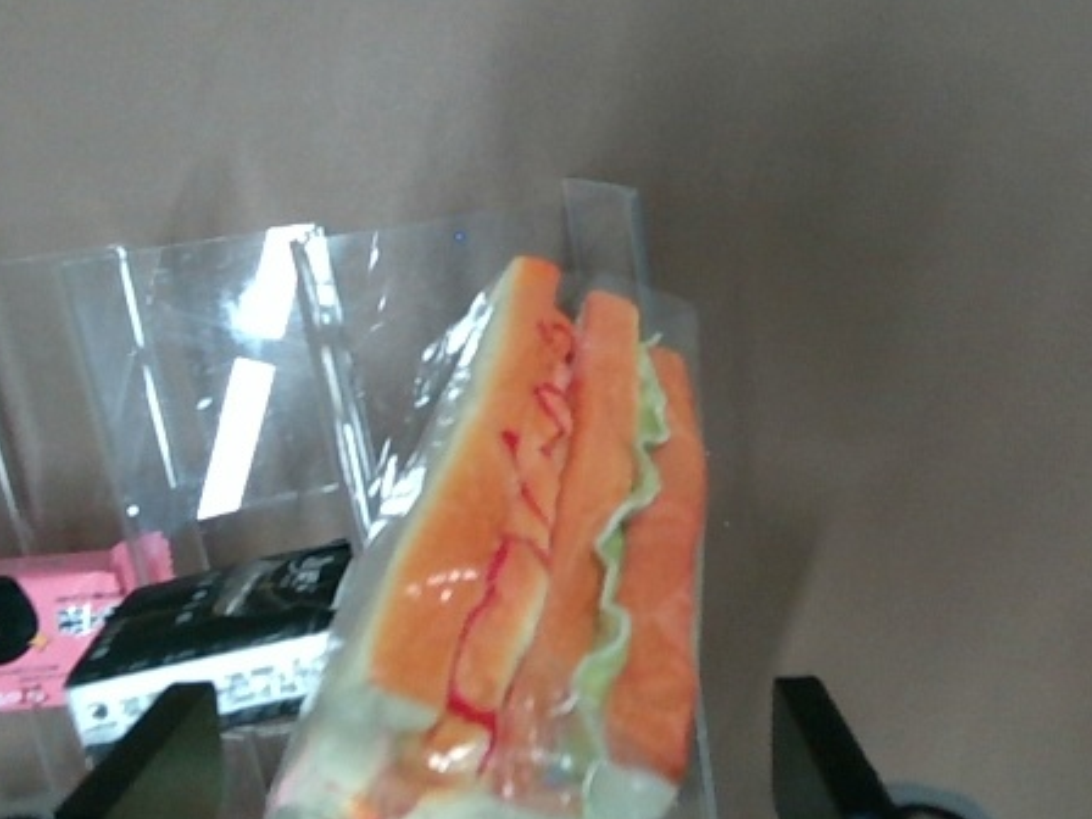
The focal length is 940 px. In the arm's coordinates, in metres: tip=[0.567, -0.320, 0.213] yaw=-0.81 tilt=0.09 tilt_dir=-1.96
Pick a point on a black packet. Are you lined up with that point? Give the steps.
Black packet: at (247, 630)
Where the gripper would land: (505, 686)
Gap right in the image ≈ -0.068 m
Gap up in the image ≈ -0.029 m, ignoring height (the point only appears above the landing spot because of the viewpoint)
Image right, in the arm's axes = (cos(yaw), sin(yaw)) = (cos(-0.81), sin(-0.81)) = (0.689, -0.724)
Image up, in the arm's axes = (-sin(yaw), cos(yaw)) = (0.724, 0.689)
Move = gap right · image right + gap up · image up = -0.068 · (0.689, -0.724) + (-0.029) · (0.724, 0.689) = (-0.068, 0.029) m
New position = tip + move = (0.567, -0.320) + (-0.068, 0.029) = (0.499, -0.291) m
Distance to move = √((-0.068)² + 0.029²) = 0.074 m
Lined up (within 0.02 m)? 0.074 ≥ 0.02, so no
